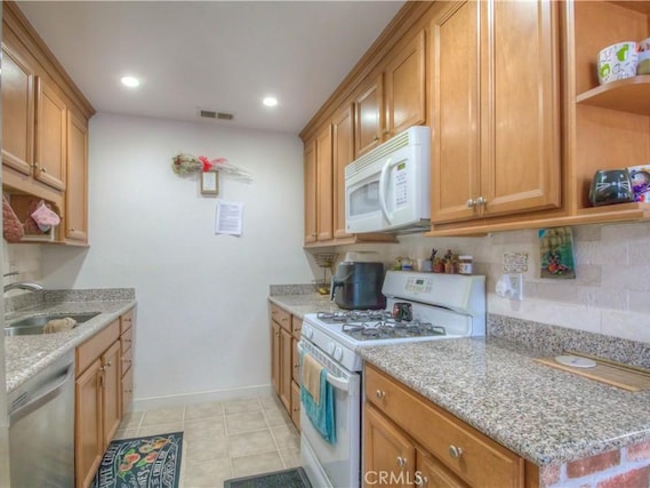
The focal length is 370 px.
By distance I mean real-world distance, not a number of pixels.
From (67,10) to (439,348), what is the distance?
2.29 m

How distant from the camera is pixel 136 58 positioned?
2.25 m

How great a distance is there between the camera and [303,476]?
218 cm

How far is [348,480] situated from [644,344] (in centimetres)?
118

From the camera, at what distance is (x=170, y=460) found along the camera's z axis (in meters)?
2.37

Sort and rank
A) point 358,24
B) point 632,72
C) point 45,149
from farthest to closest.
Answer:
1. point 45,149
2. point 358,24
3. point 632,72

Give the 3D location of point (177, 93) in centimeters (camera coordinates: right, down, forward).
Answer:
(-105, -107, 270)

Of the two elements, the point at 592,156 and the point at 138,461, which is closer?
the point at 592,156

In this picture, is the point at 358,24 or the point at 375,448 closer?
the point at 375,448

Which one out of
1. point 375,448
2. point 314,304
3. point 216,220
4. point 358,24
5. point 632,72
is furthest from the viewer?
point 216,220

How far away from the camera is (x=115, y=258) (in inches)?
123

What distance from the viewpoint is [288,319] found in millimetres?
2759

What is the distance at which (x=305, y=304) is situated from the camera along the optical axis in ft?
9.34

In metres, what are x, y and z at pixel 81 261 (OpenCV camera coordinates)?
(-1.93, 0.14, 3.05)

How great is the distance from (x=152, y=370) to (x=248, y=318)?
87 centimetres

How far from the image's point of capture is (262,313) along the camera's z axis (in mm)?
3453

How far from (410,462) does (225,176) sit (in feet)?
9.30

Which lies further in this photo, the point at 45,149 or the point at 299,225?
the point at 299,225

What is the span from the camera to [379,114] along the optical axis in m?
2.09

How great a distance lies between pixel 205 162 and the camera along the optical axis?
10.7 feet

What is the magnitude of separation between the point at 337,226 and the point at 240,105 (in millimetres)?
1213

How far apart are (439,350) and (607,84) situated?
3.23 feet

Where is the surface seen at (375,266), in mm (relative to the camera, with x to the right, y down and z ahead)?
(342, 154, 2516)
